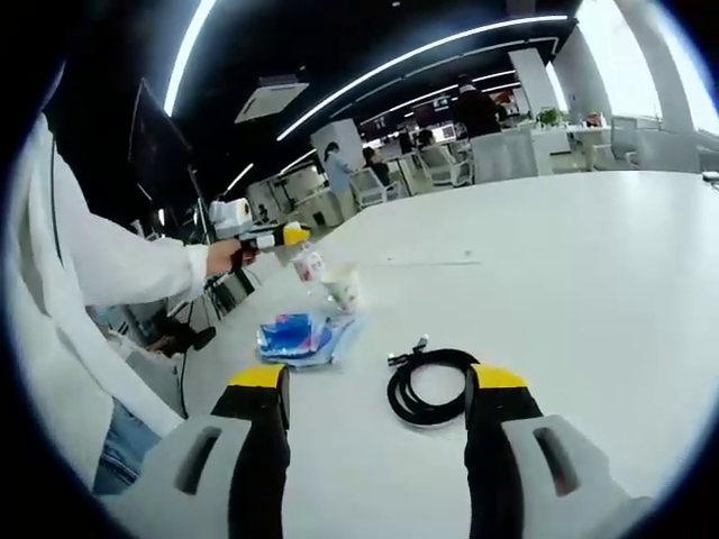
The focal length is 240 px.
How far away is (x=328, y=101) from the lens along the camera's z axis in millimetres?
3930

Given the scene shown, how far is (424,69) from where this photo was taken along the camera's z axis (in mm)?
3957

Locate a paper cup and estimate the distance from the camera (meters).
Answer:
(340, 288), 0.415 meters

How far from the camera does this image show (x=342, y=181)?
12.184 feet

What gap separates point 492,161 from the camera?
132.6cm

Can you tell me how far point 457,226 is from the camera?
61.3cm

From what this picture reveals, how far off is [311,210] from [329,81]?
2.80 metres

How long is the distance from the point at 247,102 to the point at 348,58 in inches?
68.35

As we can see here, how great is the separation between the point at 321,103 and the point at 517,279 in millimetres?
4972

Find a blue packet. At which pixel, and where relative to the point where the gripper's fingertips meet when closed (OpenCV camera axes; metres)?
(294,335), offset (-0.150, 0.076, 0.268)

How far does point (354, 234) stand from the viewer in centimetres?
92.3

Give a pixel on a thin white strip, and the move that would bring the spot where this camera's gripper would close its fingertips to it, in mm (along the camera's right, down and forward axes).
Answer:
(444,264), offset (137, -50, 345)

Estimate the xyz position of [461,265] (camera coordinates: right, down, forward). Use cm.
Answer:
(17.4, 0.8, 44.3)

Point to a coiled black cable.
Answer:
[427,383]

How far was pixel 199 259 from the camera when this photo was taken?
1.192 feet

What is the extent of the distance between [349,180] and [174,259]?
3.27m

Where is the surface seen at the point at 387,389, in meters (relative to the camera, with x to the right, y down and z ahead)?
(0.017, 0.150, 0.251)

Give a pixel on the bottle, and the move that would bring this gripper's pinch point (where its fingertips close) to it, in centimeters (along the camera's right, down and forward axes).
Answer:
[307,265], offset (-13.6, -4.8, 31.5)

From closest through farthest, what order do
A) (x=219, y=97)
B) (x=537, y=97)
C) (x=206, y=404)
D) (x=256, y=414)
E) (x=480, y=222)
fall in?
(x=256, y=414)
(x=206, y=404)
(x=480, y=222)
(x=219, y=97)
(x=537, y=97)

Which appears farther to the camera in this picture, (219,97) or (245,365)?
(219,97)

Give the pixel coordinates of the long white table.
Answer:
[584,258]

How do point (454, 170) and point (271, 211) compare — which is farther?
point (271, 211)

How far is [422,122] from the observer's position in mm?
3032
